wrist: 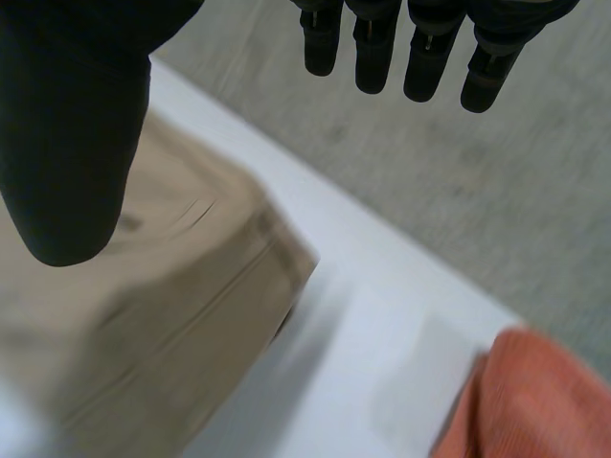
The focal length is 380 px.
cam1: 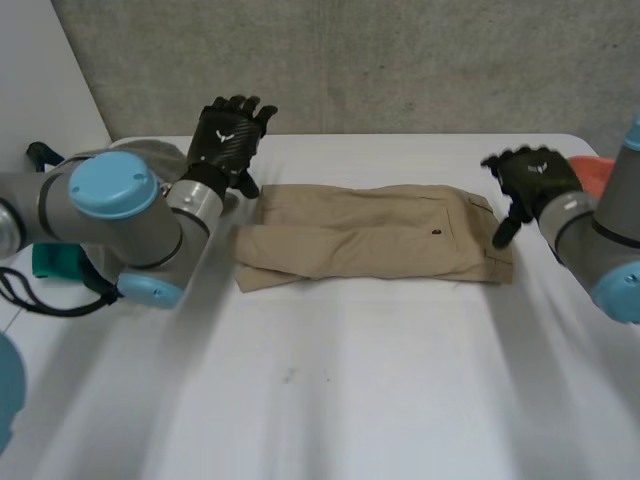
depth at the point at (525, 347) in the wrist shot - 0.331 metres
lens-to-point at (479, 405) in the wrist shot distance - 0.276 metres
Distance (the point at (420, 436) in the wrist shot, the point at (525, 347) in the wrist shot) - 0.138 metres
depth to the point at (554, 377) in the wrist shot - 0.313 metres
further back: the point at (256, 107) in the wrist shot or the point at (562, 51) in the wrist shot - the point at (256, 107) in the wrist shot
